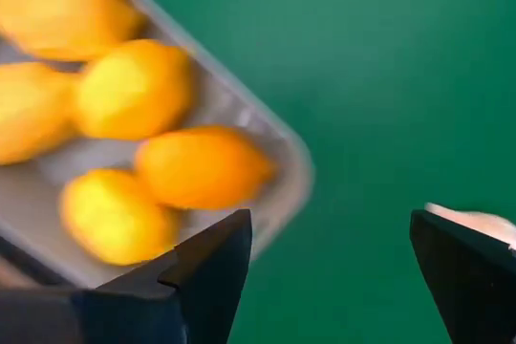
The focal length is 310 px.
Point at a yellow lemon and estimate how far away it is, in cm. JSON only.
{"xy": [122, 227], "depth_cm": 16.8}
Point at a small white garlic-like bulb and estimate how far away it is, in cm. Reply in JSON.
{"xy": [487, 224], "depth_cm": 21.7}
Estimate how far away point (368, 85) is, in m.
0.211
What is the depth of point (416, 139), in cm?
22.0
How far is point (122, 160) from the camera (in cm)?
20.7
